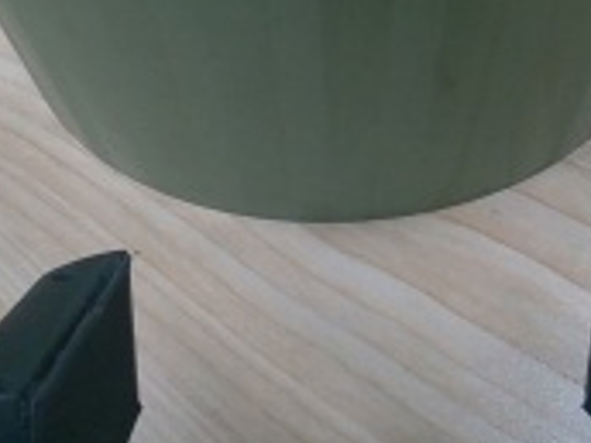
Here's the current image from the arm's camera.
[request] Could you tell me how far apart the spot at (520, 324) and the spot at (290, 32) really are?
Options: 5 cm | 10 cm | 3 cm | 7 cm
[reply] 7 cm
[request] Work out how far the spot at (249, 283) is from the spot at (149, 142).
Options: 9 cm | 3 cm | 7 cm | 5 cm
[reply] 3 cm
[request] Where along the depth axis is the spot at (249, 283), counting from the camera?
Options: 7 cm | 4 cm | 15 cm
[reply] 15 cm
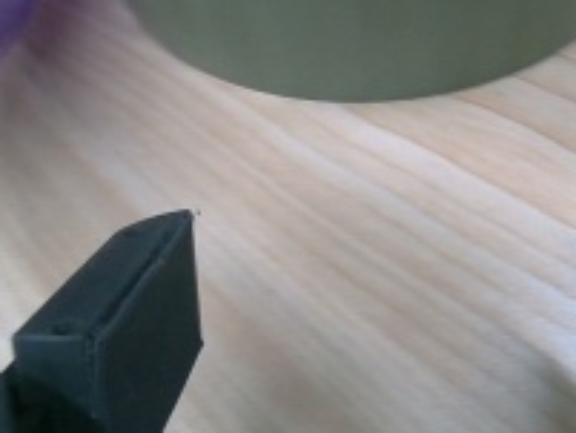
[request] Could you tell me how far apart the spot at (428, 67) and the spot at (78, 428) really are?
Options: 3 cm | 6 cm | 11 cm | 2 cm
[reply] 11 cm
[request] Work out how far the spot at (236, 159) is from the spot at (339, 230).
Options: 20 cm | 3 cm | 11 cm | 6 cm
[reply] 3 cm
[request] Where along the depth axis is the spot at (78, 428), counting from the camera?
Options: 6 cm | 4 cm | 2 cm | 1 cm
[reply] 6 cm
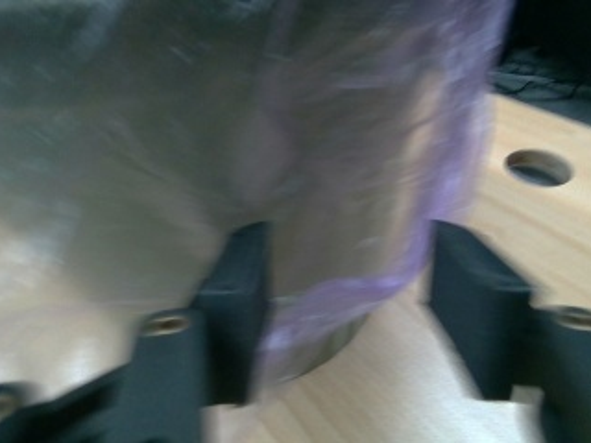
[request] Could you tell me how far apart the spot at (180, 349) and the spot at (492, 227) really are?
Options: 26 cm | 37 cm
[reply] 26 cm
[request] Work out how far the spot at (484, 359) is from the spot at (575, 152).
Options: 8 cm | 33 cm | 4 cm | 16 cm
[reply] 33 cm
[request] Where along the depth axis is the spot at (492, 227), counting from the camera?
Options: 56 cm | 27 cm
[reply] 27 cm
